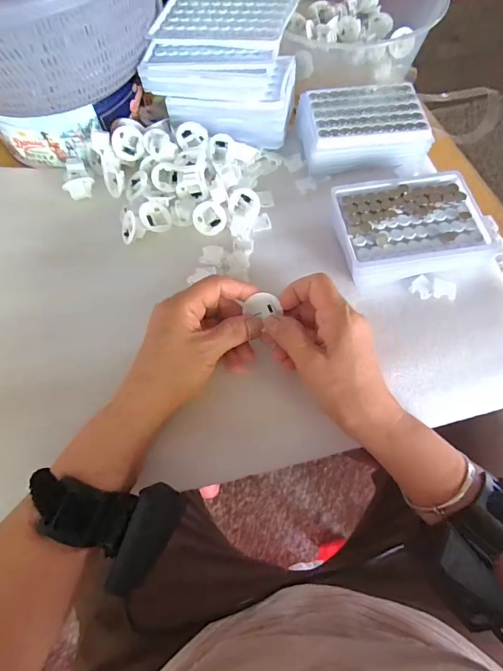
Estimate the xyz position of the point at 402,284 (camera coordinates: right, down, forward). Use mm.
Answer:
(142, -48, 369)

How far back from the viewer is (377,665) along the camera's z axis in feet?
0.793

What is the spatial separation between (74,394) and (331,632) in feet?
0.973

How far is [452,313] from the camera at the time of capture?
1.164ft

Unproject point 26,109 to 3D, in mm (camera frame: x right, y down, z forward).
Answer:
(-207, -207, 359)

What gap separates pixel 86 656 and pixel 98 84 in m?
0.534

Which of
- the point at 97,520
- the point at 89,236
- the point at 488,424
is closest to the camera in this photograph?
the point at 97,520

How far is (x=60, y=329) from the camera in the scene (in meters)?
0.372

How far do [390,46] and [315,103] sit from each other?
19.7 cm

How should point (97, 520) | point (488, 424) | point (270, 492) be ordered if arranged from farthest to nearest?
point (270, 492) → point (488, 424) → point (97, 520)

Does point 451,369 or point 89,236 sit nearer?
point 451,369

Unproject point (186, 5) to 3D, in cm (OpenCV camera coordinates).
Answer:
(-6.6, -33.7, 40.0)

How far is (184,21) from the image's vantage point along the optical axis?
38.7cm

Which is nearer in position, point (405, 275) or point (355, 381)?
point (355, 381)

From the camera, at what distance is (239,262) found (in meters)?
0.385

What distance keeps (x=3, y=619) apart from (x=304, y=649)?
20.2cm

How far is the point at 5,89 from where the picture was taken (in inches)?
13.47

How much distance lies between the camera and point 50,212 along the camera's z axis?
1.376ft

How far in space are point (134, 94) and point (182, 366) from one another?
343 millimetres

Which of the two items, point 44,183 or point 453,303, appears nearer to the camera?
point 453,303

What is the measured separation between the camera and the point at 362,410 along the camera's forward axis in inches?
10.77

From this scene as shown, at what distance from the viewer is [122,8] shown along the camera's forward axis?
332mm

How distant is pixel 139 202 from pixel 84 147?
10.4 centimetres
